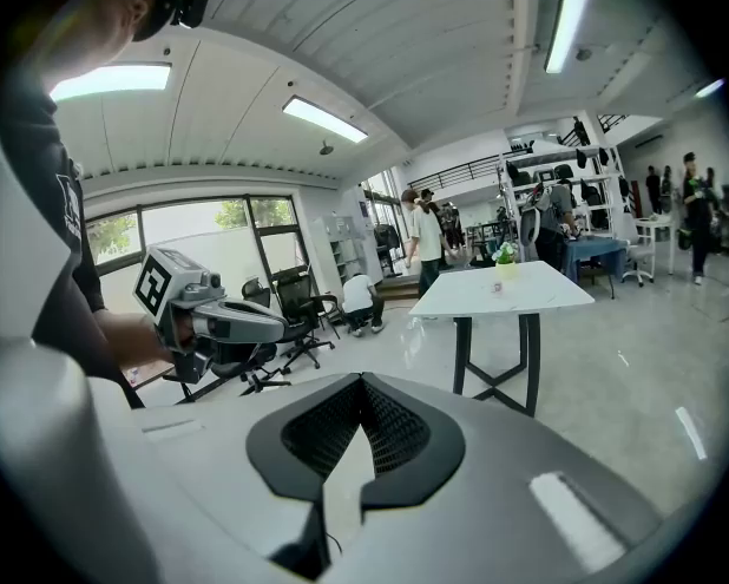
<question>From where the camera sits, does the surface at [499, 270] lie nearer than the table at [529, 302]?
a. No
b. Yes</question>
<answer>a</answer>
